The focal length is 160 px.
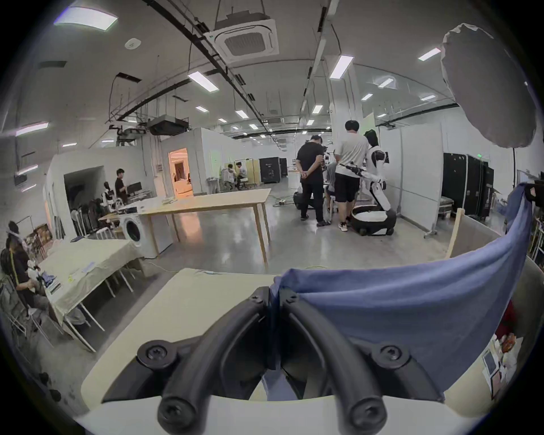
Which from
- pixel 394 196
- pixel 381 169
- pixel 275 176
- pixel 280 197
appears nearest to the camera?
pixel 381 169

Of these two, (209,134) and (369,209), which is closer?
(369,209)

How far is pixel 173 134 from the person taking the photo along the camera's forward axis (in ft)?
18.345

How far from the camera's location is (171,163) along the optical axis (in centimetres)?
634.5

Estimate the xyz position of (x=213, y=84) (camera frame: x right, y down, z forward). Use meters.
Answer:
(-1.476, -3.368, 2.958)

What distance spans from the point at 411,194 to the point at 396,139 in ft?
3.770

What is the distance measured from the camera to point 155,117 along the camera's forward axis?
493.2 cm

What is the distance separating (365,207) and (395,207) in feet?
3.989

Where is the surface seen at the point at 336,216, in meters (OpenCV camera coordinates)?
(1.249, -0.023, 2.990)

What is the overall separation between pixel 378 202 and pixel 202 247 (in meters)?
2.801

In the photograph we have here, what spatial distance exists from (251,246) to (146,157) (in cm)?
689.3

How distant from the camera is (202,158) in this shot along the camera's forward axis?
5991 mm

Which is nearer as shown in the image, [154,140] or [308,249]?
[308,249]

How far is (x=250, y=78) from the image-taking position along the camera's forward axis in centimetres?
485.7

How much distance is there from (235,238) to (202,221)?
1.564 meters

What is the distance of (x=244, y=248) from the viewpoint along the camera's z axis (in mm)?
2230

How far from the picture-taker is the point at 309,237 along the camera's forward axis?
232.2 centimetres

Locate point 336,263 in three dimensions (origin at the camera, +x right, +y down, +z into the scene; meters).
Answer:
(0.716, 0.506, 1.652)

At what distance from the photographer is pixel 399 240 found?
1831 millimetres

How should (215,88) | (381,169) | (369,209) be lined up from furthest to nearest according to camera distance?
(215,88) > (369,209) > (381,169)

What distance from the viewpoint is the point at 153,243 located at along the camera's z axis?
1935 millimetres

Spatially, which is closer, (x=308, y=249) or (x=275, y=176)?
(x=308, y=249)

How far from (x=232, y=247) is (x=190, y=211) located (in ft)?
2.897
